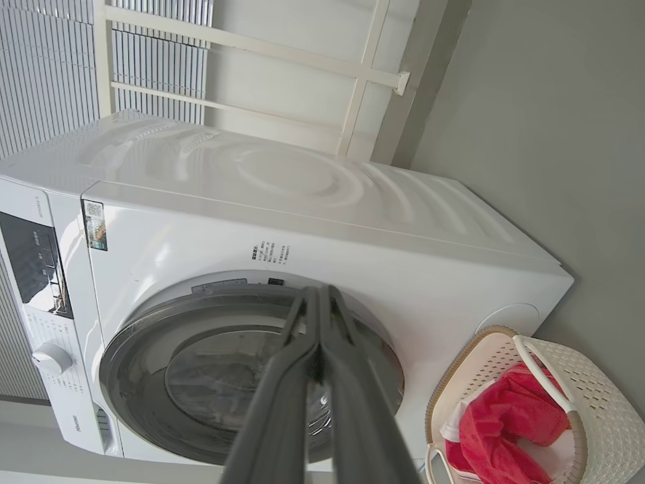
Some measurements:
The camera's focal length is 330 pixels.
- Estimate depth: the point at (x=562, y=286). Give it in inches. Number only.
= 18.6
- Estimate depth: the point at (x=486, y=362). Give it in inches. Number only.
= 18.2
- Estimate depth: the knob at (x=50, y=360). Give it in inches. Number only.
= 18.8
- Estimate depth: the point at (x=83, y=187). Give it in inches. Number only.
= 14.9
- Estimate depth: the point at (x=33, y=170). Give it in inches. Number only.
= 15.0
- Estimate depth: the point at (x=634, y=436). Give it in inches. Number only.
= 13.1
